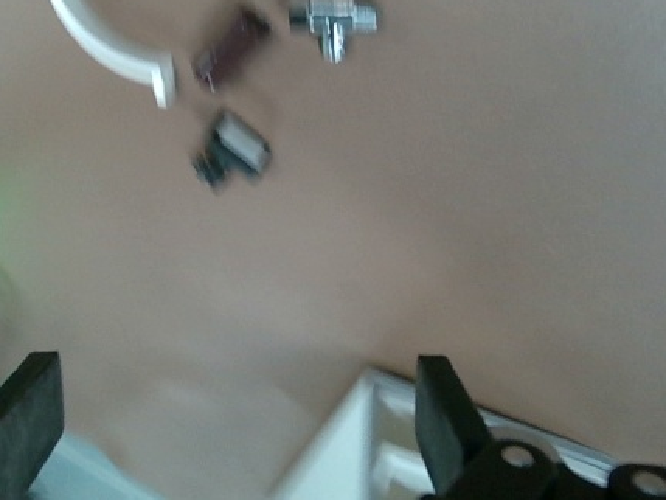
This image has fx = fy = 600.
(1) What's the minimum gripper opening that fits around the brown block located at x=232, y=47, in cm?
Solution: 2.9 cm.
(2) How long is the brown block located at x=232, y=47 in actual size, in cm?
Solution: 6.7 cm.
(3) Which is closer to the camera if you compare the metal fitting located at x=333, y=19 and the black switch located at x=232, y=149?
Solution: The metal fitting.
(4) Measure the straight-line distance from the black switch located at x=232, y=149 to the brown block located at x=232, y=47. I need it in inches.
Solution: 3.3 in.
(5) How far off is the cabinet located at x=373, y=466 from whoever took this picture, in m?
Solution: 0.520 m.
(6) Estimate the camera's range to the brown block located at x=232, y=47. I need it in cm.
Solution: 41.7 cm.
